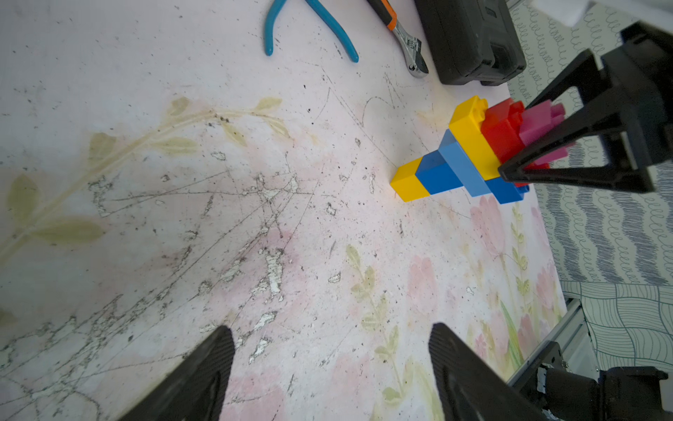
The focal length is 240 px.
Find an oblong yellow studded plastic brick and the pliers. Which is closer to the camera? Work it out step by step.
Oblong yellow studded plastic brick: pixel (468, 117), depth ≈ 19.3 cm
Pliers: pixel (267, 38), depth ≈ 23.0 cm
Comparison: 19.3 < 23.0
Closer: oblong yellow studded plastic brick
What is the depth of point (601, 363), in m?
0.549
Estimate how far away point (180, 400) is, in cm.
6.4
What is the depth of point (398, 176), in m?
0.289
